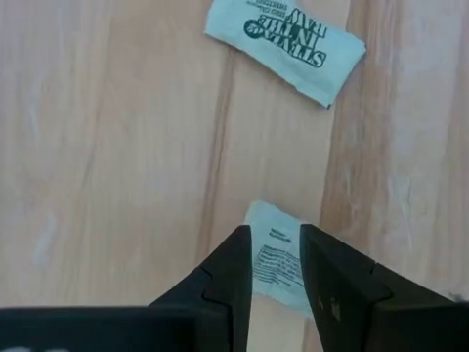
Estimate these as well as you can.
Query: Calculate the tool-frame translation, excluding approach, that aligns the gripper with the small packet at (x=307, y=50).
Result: 13 millimeters right / 60 millimeters up
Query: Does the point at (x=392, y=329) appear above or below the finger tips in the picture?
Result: below
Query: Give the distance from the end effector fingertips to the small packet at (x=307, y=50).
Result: approximately 68 millimeters
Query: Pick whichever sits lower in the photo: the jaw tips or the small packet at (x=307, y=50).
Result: the jaw tips
